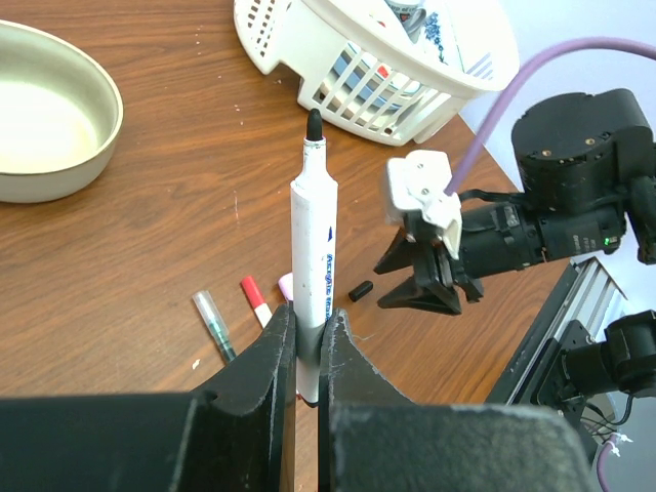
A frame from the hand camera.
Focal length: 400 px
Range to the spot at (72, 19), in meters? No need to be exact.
0.41 meters
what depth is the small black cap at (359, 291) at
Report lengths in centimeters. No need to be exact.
44 centimeters
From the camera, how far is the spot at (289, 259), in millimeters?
419 millimeters
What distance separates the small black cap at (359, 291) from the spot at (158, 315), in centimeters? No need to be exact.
20 centimeters
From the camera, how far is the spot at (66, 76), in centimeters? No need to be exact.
34 centimeters
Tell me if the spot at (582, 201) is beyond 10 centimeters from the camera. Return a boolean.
true
